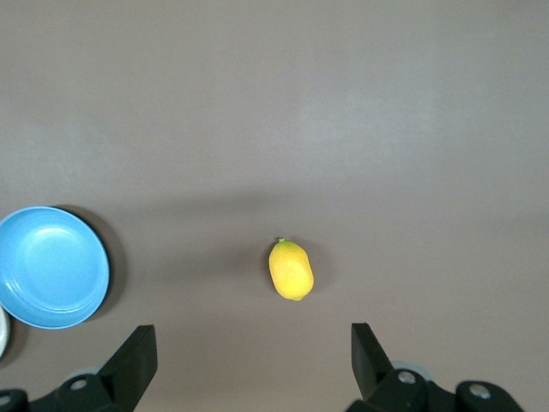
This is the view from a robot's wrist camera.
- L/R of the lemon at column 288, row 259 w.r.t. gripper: Right
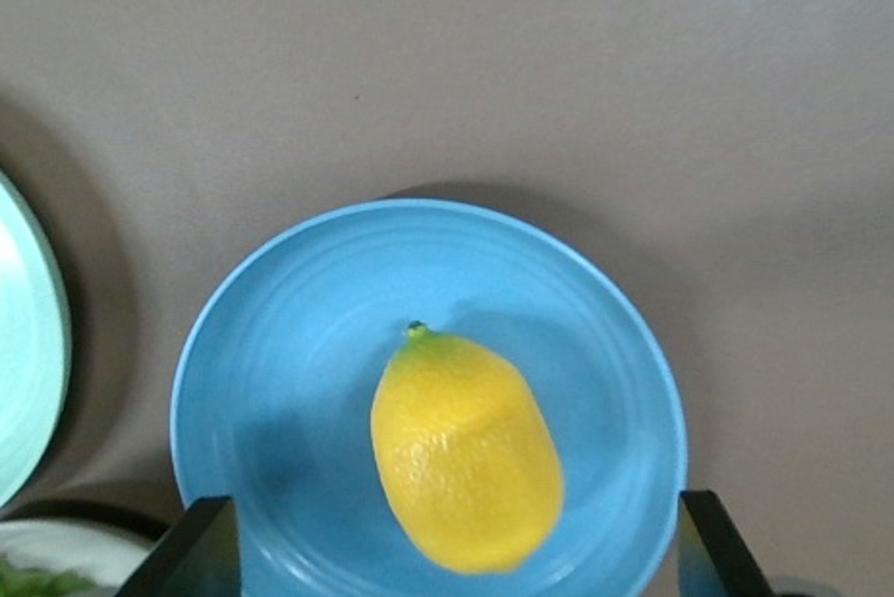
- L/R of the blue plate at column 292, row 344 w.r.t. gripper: Left
